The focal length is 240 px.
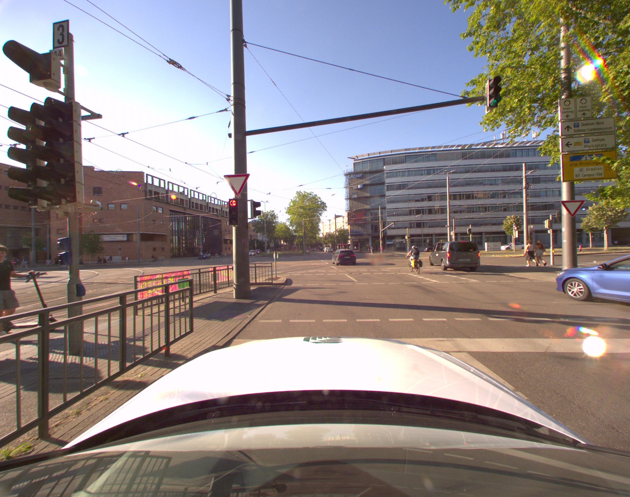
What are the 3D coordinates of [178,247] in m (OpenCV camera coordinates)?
(-37.63, 0.16, 62.84)

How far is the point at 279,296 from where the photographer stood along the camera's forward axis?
25.5 ft

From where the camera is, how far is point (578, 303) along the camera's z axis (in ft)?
20.4

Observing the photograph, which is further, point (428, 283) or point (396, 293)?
point (428, 283)

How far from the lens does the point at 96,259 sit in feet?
170

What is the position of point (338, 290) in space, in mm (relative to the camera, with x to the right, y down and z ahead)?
(710, 1553, 8590)

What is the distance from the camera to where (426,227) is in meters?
58.6

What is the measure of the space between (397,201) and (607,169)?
50.9 meters

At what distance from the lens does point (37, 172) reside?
130 inches

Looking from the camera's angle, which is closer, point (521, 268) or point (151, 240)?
point (521, 268)

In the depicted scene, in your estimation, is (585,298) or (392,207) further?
(392,207)

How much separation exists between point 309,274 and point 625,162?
46.1 ft

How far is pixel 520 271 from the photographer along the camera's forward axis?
13456 millimetres

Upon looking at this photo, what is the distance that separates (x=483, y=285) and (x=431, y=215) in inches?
2139

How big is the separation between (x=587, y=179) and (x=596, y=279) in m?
6.70

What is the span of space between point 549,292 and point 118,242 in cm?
6870

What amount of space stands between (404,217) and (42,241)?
3012 inches

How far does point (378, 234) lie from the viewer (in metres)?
62.1

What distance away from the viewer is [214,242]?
246 ft

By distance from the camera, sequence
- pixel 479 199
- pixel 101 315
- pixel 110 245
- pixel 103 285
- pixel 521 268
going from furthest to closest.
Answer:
1. pixel 479 199
2. pixel 110 245
3. pixel 521 268
4. pixel 103 285
5. pixel 101 315

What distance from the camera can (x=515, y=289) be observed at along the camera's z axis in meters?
8.30

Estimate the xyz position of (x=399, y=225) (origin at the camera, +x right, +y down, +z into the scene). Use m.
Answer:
(20.16, -5.32, 59.52)

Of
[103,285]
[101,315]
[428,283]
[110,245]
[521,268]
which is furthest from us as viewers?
[110,245]
